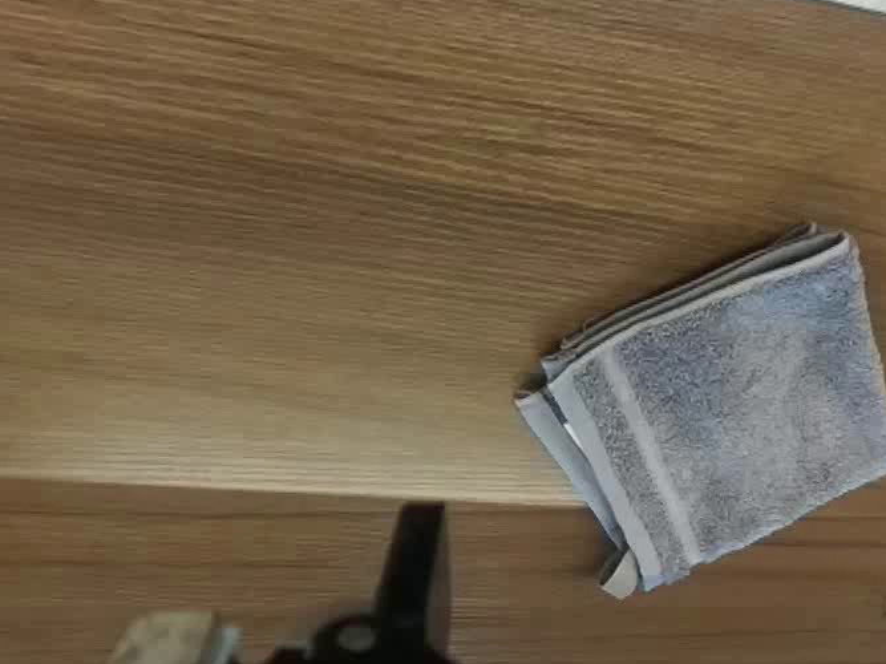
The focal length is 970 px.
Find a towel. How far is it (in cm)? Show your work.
Position in the image: (743, 405)
Edge pixels: (572, 482), (875, 337)
Span in pixels = √((875 - 572)² + (482 - 337)²) = 336 px
Actual span ≈ 17.7 cm
Distance = focal length × actual span / span in pixels = 970 × 17.7 / 336 = 51.1 cm
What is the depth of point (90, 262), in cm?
42.1
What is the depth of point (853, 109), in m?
0.457
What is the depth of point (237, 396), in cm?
46.9
